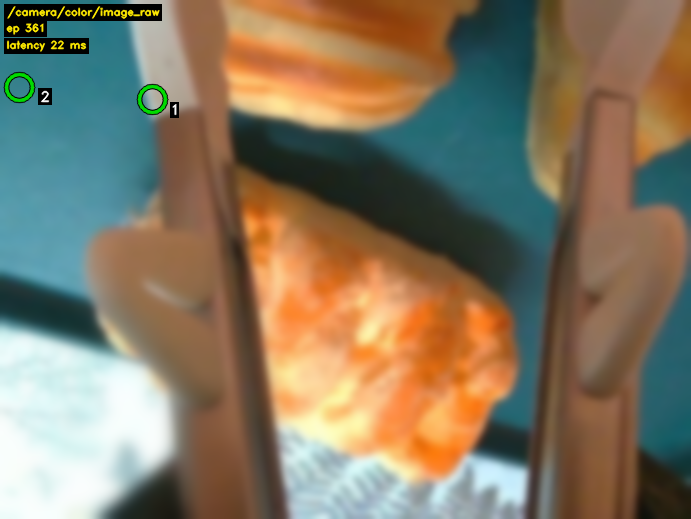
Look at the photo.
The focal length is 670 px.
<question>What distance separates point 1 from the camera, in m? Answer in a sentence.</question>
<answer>In camera coordinates, point 1 has a depth of 0.090 meters.</answer>
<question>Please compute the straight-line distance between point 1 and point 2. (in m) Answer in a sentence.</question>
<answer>The vector from point 1 to point 2 has a length of 0.112 meters.</answer>
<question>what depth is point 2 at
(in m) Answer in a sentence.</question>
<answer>Along the camera's viewing axis, point 2 is 0.181 meters out.</answer>
